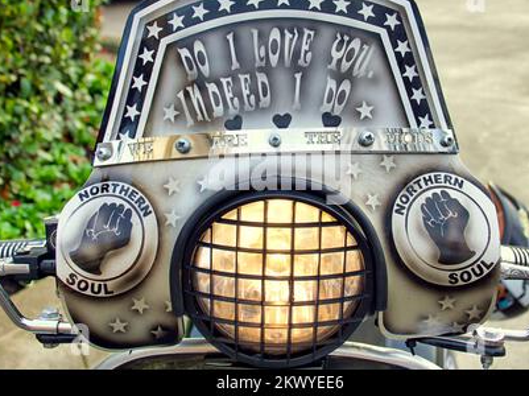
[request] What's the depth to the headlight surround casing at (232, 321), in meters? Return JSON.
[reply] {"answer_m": 1.059}
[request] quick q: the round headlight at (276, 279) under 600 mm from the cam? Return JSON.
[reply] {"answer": false}
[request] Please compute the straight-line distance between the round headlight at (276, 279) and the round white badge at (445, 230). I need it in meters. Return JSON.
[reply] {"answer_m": 0.165}
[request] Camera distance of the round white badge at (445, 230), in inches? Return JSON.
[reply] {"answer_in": 41.9}
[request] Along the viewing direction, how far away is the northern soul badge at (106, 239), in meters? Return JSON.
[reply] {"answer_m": 1.065}
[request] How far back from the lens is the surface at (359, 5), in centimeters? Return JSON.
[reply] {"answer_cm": 108.5}
